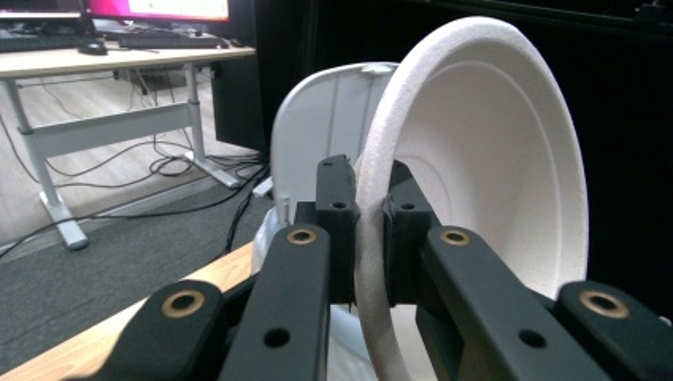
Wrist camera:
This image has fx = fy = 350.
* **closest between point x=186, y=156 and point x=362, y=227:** Point x=362, y=227.
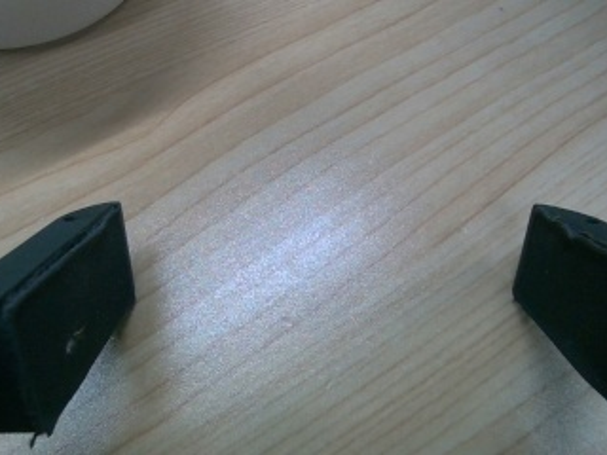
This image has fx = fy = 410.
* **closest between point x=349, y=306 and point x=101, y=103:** Point x=349, y=306.
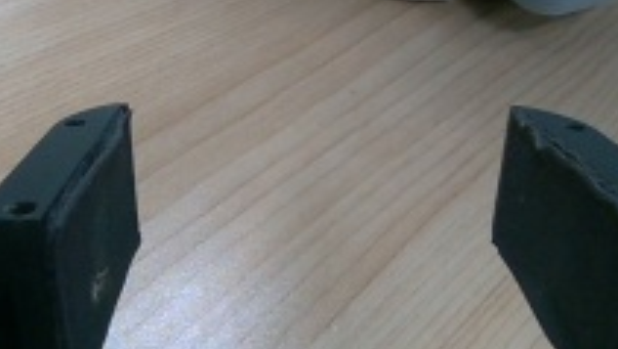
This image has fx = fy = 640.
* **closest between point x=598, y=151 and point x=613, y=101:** Point x=598, y=151.
